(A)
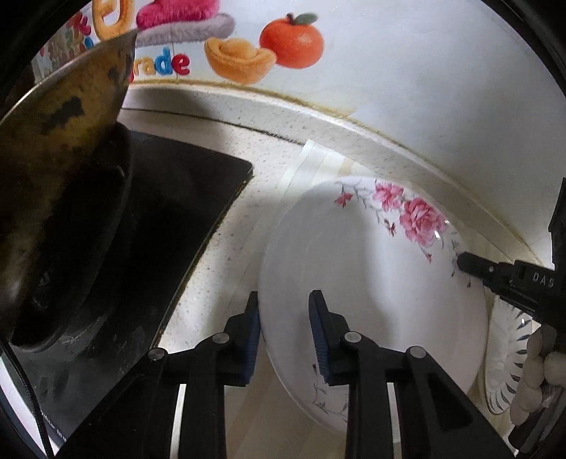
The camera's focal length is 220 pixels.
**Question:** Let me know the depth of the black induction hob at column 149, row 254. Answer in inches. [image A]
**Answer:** 6.2 inches

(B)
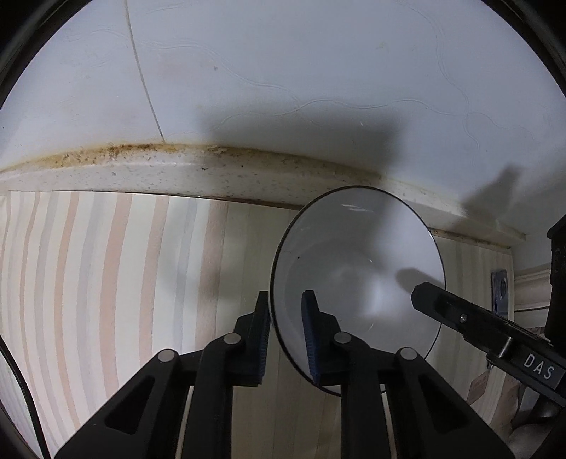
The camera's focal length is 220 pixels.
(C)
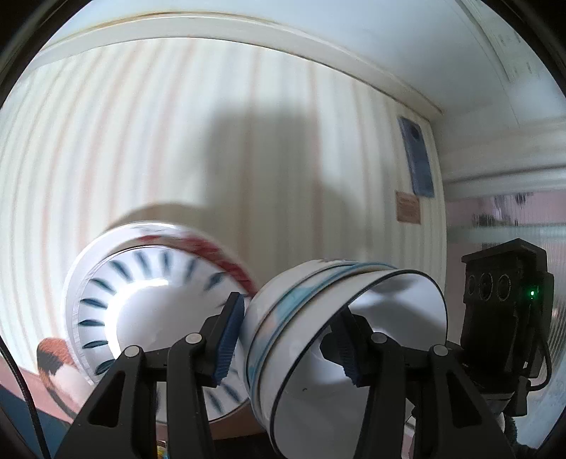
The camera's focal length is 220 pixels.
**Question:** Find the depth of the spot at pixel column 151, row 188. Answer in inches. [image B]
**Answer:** 5.9 inches

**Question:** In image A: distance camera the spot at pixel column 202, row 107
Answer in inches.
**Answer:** 9.3 inches

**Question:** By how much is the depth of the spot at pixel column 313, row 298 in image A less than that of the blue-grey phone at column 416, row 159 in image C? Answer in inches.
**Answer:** 8.6 inches

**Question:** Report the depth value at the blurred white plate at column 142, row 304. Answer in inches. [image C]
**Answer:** 6.1 inches

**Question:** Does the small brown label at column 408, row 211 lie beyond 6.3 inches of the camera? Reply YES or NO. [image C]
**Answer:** YES

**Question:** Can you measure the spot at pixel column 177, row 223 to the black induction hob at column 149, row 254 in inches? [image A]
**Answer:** 1.5 inches

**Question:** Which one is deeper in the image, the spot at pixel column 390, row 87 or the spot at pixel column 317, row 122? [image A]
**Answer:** The spot at pixel column 317, row 122

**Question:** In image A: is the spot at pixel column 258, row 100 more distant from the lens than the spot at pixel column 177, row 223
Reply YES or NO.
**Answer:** YES

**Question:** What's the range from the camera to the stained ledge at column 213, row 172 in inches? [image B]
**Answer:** 5.6 inches

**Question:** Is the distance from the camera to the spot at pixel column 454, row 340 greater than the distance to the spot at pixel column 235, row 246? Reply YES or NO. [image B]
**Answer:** YES

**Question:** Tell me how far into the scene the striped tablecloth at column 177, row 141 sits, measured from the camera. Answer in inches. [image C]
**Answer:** 7.3 inches

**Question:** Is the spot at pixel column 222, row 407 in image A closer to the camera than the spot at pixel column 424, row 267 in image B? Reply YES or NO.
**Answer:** YES

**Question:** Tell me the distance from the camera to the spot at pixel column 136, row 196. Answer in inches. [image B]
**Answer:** 5.7 inches

